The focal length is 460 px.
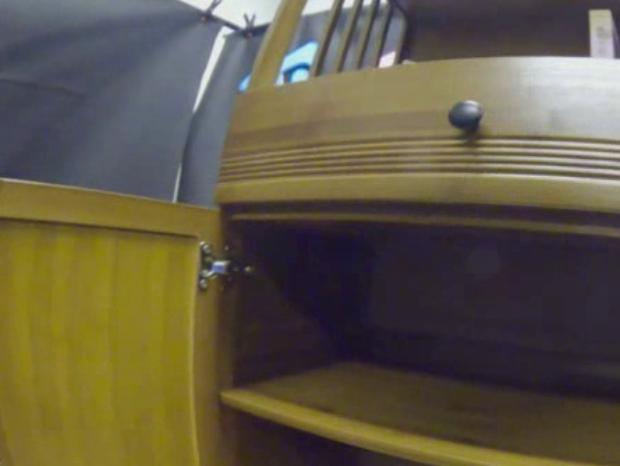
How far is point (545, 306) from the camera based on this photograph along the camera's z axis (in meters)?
0.541

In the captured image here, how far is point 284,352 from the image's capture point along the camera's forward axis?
21.90 inches

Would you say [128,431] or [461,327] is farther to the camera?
[461,327]

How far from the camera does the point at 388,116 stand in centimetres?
37.5

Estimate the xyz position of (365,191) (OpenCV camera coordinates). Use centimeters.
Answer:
(4.4, -3.8, 36.6)

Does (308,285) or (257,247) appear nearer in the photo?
(257,247)

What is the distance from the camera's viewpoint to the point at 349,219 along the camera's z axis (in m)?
0.392

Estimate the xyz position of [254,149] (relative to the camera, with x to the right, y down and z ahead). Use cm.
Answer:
(-6.1, -9.7, 45.5)

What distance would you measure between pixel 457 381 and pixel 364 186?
1.154 feet

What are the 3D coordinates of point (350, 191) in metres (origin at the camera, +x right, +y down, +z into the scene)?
(0.033, -0.039, 0.375)

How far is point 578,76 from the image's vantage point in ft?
0.945

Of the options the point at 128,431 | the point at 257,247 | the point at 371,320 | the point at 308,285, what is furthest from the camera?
the point at 371,320

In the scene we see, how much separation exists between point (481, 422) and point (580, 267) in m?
0.295

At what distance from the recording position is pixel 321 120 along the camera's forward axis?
416 millimetres

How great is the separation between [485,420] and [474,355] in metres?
0.212

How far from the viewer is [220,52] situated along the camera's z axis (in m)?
1.278

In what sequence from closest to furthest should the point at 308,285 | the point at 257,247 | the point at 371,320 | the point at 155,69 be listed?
the point at 257,247 < the point at 308,285 < the point at 371,320 < the point at 155,69

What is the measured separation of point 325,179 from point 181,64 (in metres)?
1.008

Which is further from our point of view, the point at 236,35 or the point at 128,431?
the point at 236,35

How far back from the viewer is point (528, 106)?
30.5 cm

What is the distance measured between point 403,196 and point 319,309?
1.050 feet

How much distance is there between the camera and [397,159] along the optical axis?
0.357 m

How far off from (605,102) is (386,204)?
19.6 cm
